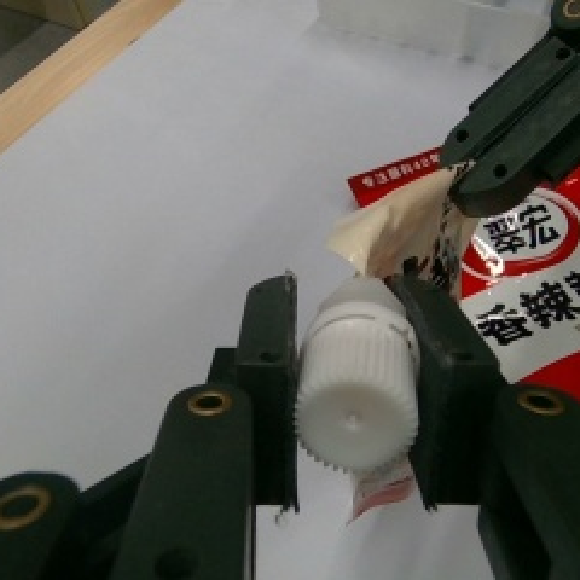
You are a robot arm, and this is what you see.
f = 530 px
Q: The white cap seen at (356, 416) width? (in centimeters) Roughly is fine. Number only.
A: 2
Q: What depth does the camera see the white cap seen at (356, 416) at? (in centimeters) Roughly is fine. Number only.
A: 8
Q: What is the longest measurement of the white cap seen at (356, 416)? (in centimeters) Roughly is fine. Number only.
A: 4
